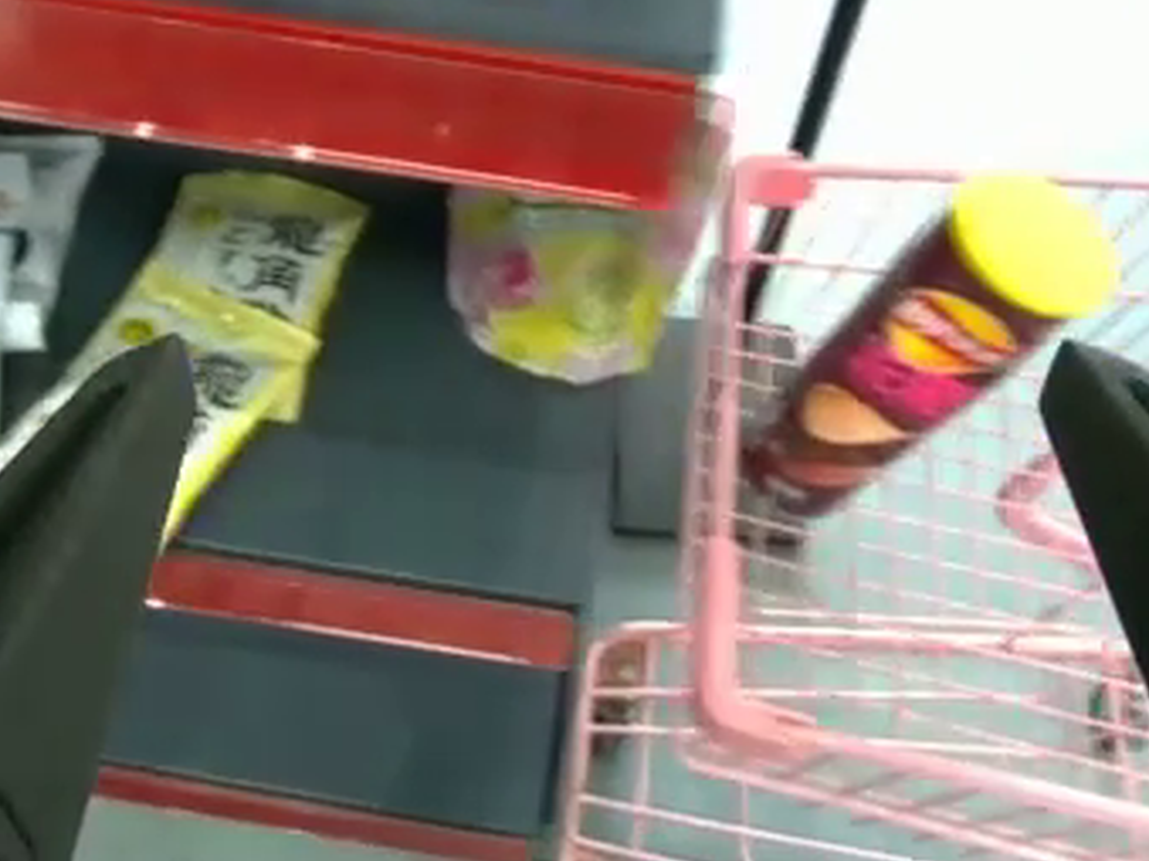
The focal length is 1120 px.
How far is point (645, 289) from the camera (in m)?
0.687
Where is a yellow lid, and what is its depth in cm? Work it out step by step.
Pixel: (1032, 242)
Opposite edges: (956, 189), (1108, 297)
Size in the image = √((1108 - 956)² + (297 - 189)²) = 186 px
Actual size ≈ 7.1 cm
Depth = focal length × actual size / size in the image = 1120 × 7.1 / 186 = 42.8 cm
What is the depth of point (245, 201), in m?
0.780
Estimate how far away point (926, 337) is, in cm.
46.6
